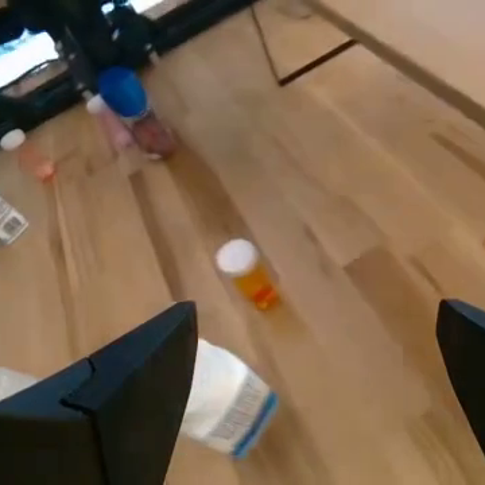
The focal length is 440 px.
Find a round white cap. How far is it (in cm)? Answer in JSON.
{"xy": [239, 253], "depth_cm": 29.7}
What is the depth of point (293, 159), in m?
0.419
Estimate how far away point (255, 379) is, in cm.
25.9
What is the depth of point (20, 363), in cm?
37.2
